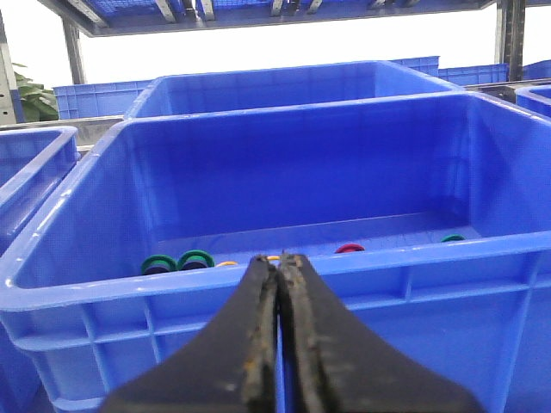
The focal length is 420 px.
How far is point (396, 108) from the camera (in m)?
0.505
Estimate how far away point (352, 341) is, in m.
0.071
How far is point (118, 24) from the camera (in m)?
1.798
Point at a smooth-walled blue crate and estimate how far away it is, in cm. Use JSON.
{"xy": [211, 92], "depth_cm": 76.8}
